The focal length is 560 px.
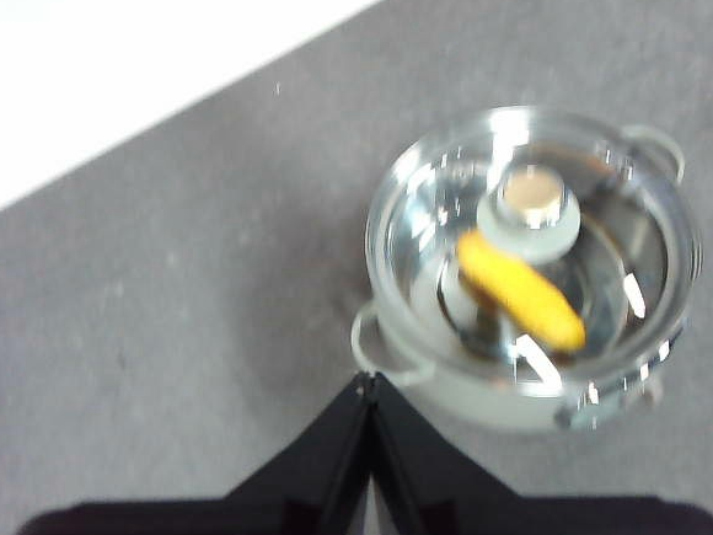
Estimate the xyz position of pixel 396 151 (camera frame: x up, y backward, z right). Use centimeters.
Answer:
(13.4, -64.6, 4.6)

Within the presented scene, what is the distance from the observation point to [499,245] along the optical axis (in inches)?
15.04

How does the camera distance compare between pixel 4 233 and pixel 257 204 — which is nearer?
pixel 257 204

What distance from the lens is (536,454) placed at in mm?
478

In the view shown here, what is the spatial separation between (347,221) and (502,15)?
1.145 ft

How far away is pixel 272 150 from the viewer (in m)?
0.684

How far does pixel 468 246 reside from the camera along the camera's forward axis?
45.0 cm

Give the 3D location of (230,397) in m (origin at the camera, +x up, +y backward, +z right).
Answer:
(-0.128, -0.549, -0.124)

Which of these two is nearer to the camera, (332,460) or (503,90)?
(332,460)

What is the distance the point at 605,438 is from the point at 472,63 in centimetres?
45.7

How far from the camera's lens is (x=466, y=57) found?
69.5cm

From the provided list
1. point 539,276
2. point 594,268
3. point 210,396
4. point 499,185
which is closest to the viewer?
point 499,185

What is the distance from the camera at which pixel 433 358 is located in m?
0.391

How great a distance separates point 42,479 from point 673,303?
57.6 centimetres

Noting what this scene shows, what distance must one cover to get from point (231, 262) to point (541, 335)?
13.50 inches

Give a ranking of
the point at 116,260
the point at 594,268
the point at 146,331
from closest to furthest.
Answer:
the point at 594,268
the point at 146,331
the point at 116,260

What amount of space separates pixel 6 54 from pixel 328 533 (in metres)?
0.662

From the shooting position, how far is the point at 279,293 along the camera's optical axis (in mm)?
593

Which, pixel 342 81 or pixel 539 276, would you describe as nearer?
pixel 539 276

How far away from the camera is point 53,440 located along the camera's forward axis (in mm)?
560

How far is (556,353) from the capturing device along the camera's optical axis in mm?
442

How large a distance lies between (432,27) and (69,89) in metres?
0.443

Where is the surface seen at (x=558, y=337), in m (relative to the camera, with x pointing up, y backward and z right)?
(-0.055, -0.436, 0.159)
